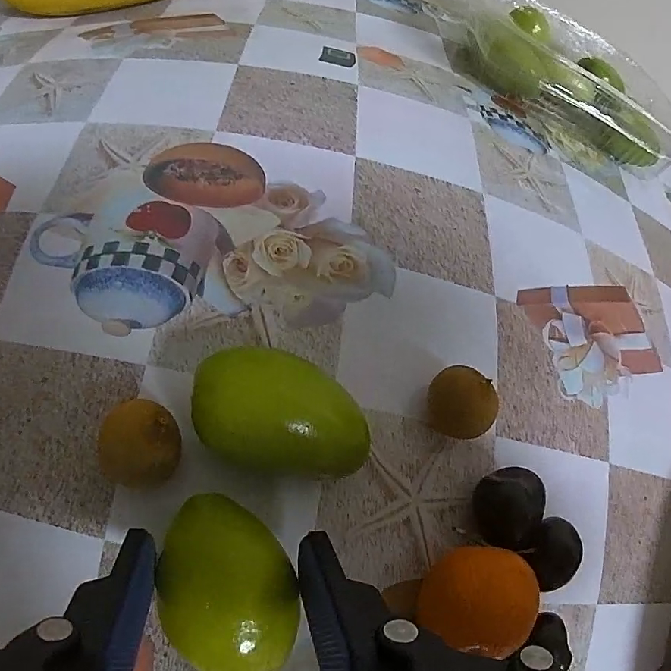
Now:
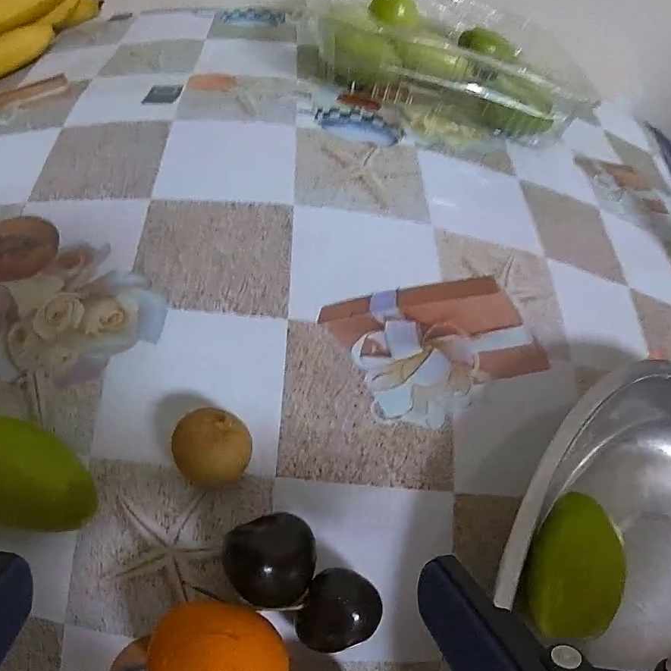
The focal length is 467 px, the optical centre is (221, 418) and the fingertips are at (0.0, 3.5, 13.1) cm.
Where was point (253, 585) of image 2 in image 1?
[504, 531]
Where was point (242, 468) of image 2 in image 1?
[490, 424]
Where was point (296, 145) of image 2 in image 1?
[474, 137]
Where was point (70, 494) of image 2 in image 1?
[358, 443]
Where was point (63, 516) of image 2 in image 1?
[343, 461]
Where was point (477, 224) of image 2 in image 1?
[609, 239]
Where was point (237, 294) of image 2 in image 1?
[452, 265]
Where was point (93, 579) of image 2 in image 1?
[339, 531]
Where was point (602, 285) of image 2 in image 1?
out of view
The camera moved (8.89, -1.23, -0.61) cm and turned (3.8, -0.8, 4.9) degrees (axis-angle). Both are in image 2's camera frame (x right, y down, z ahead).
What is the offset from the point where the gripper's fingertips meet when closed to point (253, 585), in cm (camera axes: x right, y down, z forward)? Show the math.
In image 1: (504, 531)
Lens distortion: too large to triangulate
Depth ≈ 12.9 cm
Right of the camera ≈ 0.9 cm
Down from the camera ≈ 4.8 cm
Offset = (right, down, depth) − fingertips = (0.9, 4.8, 12.9) − (0.0, 3.5, 13.1) = (0.9, 1.3, -0.2) cm
Between the fingers? maybe
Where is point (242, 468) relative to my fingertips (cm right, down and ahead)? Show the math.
In image 1: (490, 424)
Lens distortion: too large to triangulate
Depth ≈ 14.7 cm
Right of the camera = (x − centre x) × depth / focal length = (242 − 221) × 14.7 / 467 = 0.7 cm
Down from the camera = (y − centre y) × depth / focal length = (468 − 418) × 14.7 / 467 = 1.6 cm
Offset = (right, down, depth) − fingertips = (0.7, 1.6, 14.7) − (0.0, 3.5, 13.1) = (0.7, -1.9, 1.6) cm
Between the fingers? no
